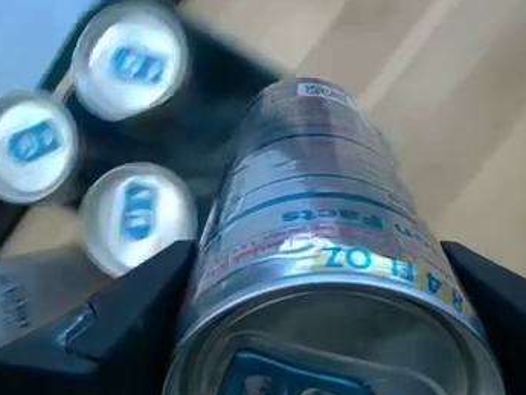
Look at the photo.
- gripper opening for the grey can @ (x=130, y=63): 5.4 cm
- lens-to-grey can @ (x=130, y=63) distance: 22.4 cm
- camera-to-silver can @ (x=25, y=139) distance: 22.9 cm
